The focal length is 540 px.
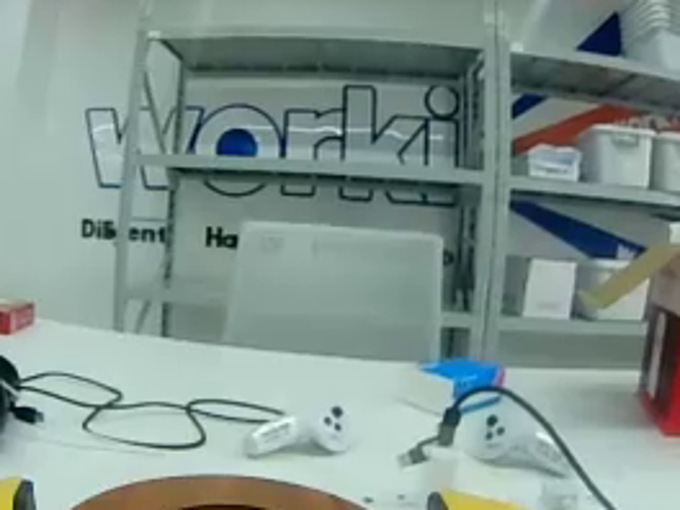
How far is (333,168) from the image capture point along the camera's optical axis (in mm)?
2099

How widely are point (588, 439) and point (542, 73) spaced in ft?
6.607

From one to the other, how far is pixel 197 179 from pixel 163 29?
0.792 metres

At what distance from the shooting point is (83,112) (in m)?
2.702

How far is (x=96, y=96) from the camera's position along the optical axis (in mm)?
2698

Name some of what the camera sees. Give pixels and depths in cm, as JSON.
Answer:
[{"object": "shelving", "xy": [611, 217], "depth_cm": 244.5}, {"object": "white controller", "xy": [289, 431], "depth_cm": 56.1}]

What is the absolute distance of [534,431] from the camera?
22.11 inches

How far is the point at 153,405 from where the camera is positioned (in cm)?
66.2

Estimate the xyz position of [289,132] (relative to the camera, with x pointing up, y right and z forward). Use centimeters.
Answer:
(60.3, -24.0, 264.9)

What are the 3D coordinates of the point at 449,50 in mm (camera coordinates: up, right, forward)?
(849, 483, 2167)

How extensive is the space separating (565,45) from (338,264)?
217.7cm

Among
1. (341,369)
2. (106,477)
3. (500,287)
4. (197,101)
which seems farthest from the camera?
(197,101)

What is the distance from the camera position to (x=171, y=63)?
103.03 inches

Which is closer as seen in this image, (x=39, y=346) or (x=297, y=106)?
(x=39, y=346)

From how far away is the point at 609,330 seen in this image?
6.481ft

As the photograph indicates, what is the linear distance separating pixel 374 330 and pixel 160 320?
1698 mm

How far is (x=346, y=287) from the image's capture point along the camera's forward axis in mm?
1143

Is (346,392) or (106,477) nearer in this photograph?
(106,477)
